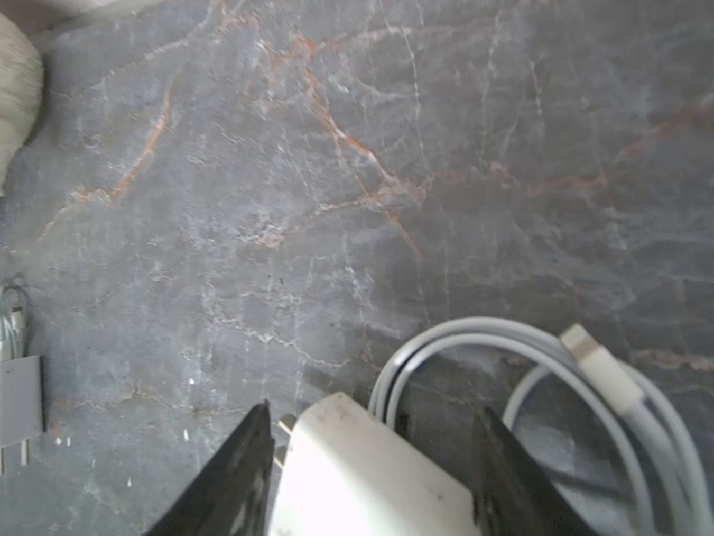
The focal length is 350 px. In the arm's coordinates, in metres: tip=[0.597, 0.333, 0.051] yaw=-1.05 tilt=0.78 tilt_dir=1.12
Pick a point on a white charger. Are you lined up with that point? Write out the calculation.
White charger: at (369, 472)
Where the gripper would land if lowered straight down: (412, 389)
Offset right in the image ≈ -0.001 m
Offset up in the image ≈ -0.012 m
Image right, in the arm's axes = (cos(yaw), sin(yaw)) = (cos(-1.05), sin(-1.05)) = (0.498, -0.867)
Image up, in the arm's axes = (-sin(yaw), cos(yaw)) = (0.867, 0.498)
Move = offset right × image right + offset up × image up = -0.001 × (0.498, -0.867) + (-0.012) × (0.867, 0.498) = (-0.011, -0.005) m
New position = tip + move = (0.597, 0.333) + (-0.011, -0.005) = (0.586, 0.328) m
Distance to move = √((-0.011)² + (-0.005)²) = 0.012 m
Lined up (within 0.02 m)? 0.012 < 0.02, so yes
